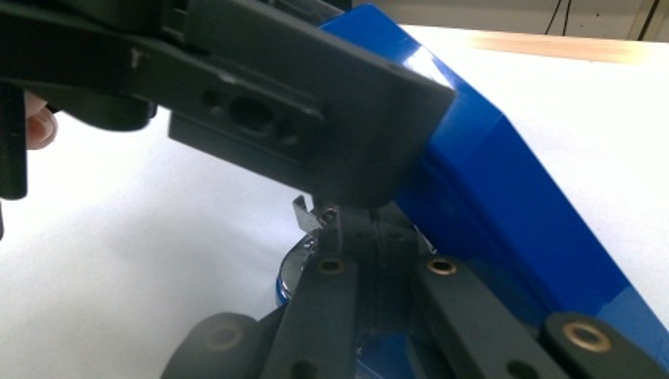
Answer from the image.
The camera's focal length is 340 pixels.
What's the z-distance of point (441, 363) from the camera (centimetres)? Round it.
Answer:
7
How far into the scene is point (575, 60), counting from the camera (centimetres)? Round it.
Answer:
24
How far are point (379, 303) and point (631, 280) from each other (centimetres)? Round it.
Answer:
10
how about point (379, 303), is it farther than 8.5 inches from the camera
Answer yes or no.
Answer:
No
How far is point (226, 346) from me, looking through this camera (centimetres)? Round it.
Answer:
6
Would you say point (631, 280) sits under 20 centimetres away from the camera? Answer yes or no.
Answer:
Yes
